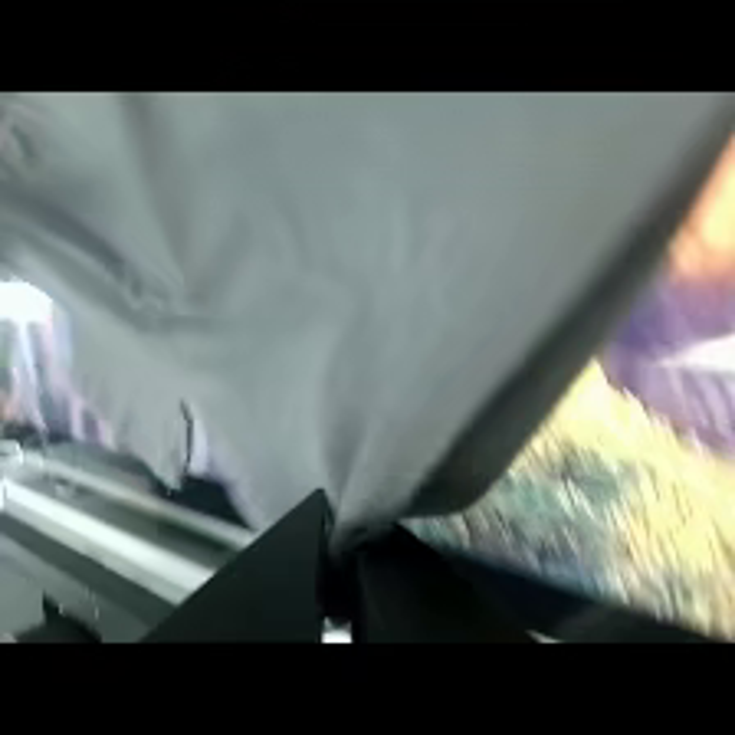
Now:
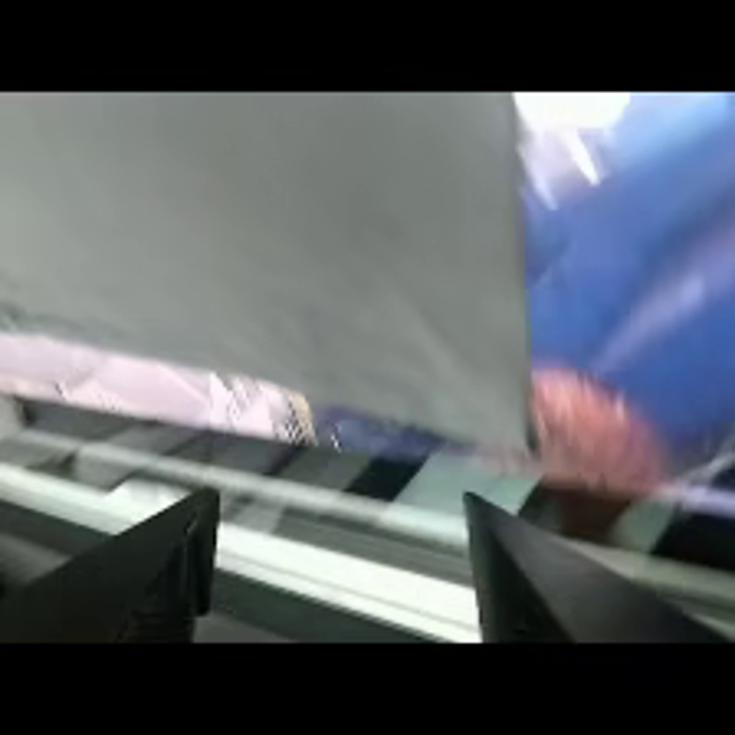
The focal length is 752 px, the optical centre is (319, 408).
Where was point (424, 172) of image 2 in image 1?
out of view
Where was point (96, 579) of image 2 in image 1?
on the gripper
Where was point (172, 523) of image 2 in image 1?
on the gripper
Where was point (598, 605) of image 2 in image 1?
on the gripper
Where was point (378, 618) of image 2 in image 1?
out of view
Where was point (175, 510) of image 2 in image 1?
on the gripper
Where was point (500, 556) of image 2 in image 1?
on the gripper
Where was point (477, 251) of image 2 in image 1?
out of view
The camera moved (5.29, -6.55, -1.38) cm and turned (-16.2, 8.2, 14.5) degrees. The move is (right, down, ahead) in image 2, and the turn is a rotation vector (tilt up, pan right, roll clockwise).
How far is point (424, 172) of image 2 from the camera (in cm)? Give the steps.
Same point in image 1: out of view, so can't triangulate
Estimated depth: about 26.7 cm
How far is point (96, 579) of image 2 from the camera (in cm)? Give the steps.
Same point in image 1: it moves with the camera, so can't triangulate
Estimated depth: about 11.6 cm
